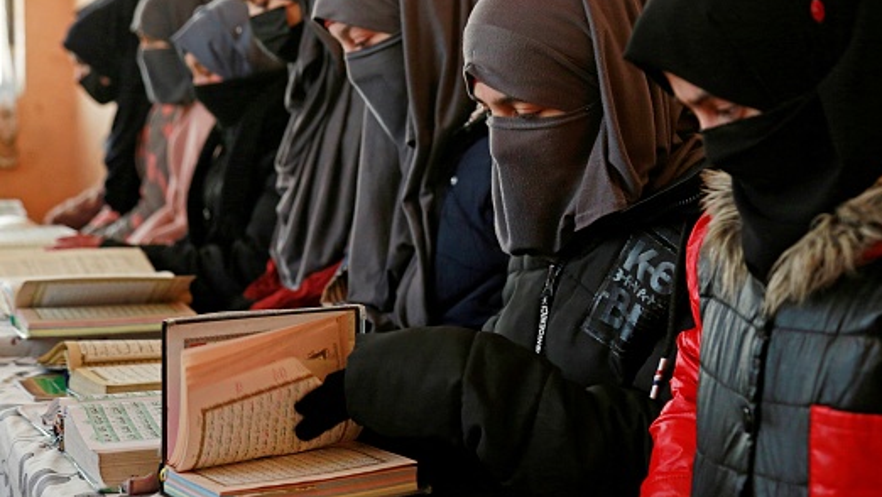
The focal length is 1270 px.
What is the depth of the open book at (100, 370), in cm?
210.5
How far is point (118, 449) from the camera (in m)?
1.641
